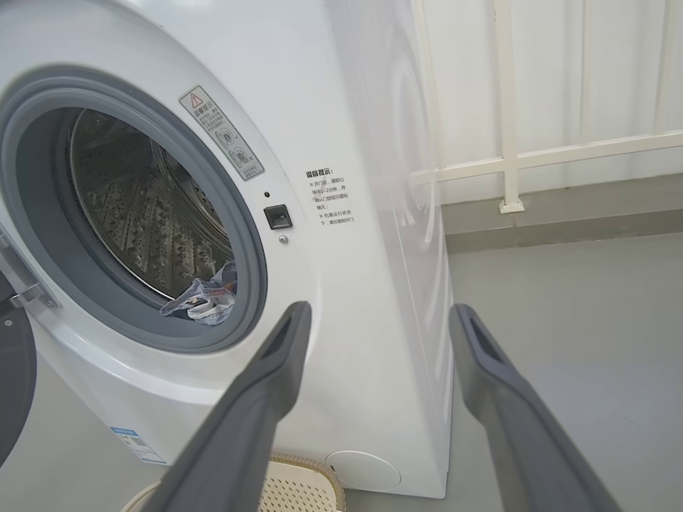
Is point (319,446) further away from the camera than point (247,468)?
yes
From the camera's point of view, is point (580,201) more than 150 cm away?
no
Could you estimate how far point (471,365) is from the camera?
8.1 cm
What's the z-distance of point (553,159) from the camera?
90.1 cm
